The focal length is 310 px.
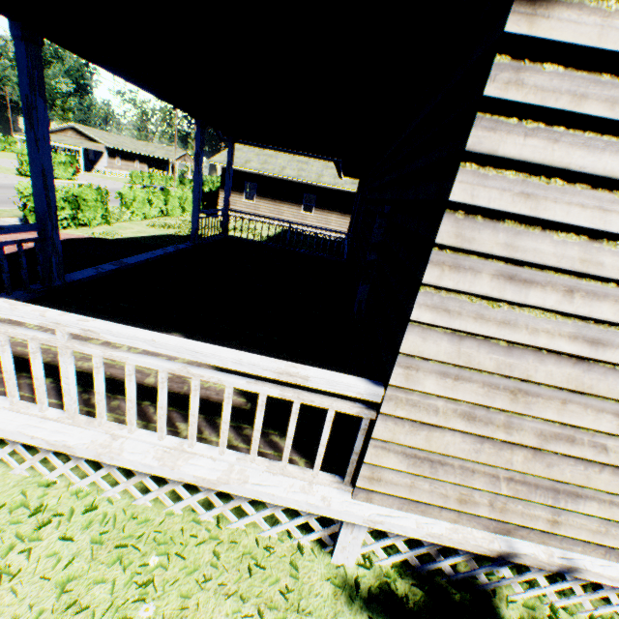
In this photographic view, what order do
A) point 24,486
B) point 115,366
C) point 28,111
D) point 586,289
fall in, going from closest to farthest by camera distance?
1. point 586,289
2. point 24,486
3. point 115,366
4. point 28,111

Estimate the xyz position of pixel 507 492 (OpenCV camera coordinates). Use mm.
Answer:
(1439, 1334, 2252)

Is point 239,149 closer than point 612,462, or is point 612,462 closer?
point 612,462

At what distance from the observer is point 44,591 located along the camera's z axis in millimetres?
2201

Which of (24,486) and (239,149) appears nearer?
(24,486)

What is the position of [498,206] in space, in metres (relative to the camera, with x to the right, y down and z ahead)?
(1.00, -0.54, 1.63)

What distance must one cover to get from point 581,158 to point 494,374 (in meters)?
1.25

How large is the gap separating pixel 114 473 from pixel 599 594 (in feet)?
14.1

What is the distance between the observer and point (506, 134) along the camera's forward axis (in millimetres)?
1525

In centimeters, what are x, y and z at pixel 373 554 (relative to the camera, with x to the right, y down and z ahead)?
(59, 225, 285)

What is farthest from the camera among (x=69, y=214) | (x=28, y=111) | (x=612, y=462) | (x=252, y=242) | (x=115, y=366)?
(x=69, y=214)

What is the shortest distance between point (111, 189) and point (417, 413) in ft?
135

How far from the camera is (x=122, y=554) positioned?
8.08 ft

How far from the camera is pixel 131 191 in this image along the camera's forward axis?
19250 millimetres

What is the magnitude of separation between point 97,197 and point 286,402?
17.7m

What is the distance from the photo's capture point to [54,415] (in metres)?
2.61

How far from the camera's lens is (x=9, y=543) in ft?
7.95

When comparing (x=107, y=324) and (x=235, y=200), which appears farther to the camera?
(x=235, y=200)

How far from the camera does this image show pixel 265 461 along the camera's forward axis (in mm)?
2562

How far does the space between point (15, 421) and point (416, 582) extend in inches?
144

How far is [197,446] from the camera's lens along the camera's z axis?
258 centimetres

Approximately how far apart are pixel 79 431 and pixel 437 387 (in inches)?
111

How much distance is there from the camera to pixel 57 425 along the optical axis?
8.45ft
